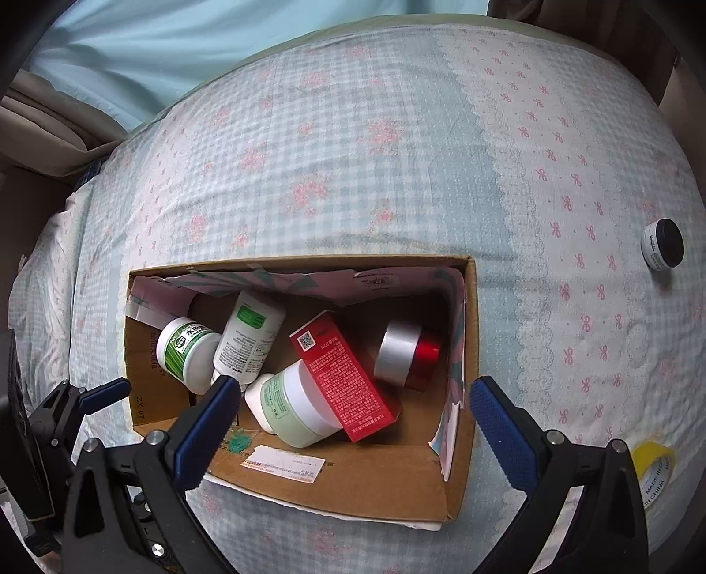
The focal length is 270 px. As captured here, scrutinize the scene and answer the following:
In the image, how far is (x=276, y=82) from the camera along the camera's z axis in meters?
0.305

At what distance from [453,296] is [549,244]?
123mm

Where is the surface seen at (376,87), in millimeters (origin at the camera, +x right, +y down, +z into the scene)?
(30, -268, 259)

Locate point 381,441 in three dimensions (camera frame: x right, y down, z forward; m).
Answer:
(0.026, 0.128, 0.222)

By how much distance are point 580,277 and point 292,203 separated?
0.303m

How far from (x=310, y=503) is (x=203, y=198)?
37.0 centimetres

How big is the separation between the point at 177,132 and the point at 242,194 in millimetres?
296

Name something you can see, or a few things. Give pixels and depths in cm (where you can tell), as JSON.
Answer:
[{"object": "red carton", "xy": [347, 380], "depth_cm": 20.0}, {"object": "red-and-silver jar", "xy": [408, 358], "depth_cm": 18.1}, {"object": "small black-lidded jar", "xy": [662, 245]}, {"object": "open cardboard box", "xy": [375, 477], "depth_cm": 17.2}, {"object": "yellow tape roll", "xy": [653, 473]}, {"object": "pale green jar", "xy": [294, 409], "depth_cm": 18.9}]

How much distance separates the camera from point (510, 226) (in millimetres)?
210

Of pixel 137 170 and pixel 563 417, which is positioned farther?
pixel 137 170

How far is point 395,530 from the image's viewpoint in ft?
0.675

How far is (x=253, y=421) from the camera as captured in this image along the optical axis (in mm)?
260

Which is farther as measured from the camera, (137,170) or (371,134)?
(137,170)

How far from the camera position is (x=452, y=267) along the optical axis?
0.139 m

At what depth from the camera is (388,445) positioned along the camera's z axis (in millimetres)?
218

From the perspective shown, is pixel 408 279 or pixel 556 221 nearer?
pixel 408 279

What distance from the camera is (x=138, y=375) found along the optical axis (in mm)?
219

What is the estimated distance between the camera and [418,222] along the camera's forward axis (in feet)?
0.766
